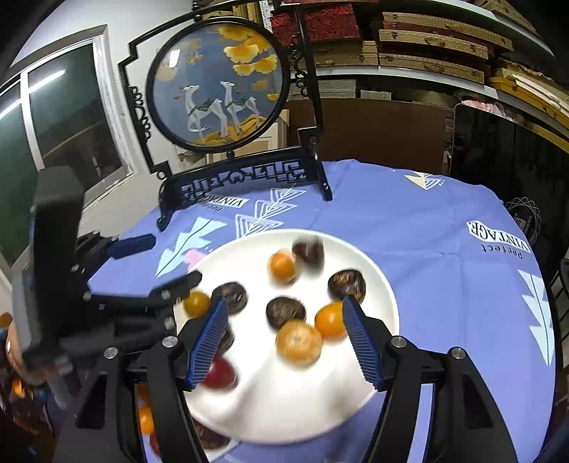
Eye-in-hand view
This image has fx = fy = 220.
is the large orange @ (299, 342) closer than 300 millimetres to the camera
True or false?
True.
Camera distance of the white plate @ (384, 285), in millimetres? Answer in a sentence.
The white plate @ (384, 285) has a depth from the camera of 211 millimetres.
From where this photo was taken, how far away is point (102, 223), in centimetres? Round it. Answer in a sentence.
Seen from the camera, point (102, 223) lies at a depth of 95 centimetres.
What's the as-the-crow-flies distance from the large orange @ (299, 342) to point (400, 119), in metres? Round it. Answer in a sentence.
The distance from the large orange @ (299, 342) to point (400, 119) is 1.05 metres.
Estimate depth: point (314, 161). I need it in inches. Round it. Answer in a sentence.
The z-distance from the camera to point (314, 161) is 17 inches.
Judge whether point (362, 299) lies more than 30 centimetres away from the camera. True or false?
False.
